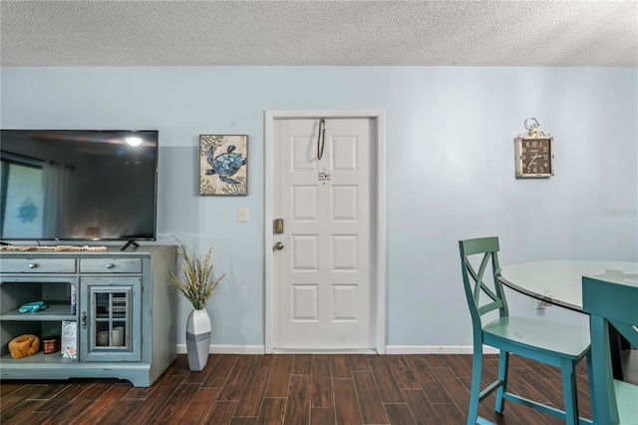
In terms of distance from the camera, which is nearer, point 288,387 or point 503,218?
point 288,387

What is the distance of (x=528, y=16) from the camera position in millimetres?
2119

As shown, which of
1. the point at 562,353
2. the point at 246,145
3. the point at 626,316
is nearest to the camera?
the point at 626,316

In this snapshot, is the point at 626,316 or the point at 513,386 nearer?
the point at 626,316

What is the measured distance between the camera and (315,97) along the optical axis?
113 inches

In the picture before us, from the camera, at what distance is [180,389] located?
89.4 inches

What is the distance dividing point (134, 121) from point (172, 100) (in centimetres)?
37

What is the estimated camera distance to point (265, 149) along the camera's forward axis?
285 centimetres

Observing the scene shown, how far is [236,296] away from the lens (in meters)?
2.86

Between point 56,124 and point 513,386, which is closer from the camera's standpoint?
point 513,386

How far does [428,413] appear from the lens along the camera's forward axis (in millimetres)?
1987

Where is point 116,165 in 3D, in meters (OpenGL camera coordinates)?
(-1.50, 0.35, -2.57)

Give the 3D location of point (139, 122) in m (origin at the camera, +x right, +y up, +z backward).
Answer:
(-1.48, 0.74, -2.87)

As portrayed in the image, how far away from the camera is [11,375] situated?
2.33m

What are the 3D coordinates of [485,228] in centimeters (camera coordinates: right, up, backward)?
(137, -13, -286)

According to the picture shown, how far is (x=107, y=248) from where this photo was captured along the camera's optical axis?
100.0 inches

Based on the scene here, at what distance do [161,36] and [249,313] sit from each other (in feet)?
7.02

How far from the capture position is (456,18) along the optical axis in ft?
7.05

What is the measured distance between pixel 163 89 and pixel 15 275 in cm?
171

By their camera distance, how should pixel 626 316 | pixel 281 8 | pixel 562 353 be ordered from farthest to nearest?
1. pixel 281 8
2. pixel 562 353
3. pixel 626 316

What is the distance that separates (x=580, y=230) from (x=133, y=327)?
137 inches

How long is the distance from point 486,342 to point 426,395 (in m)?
0.75

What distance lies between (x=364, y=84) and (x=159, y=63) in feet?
5.44
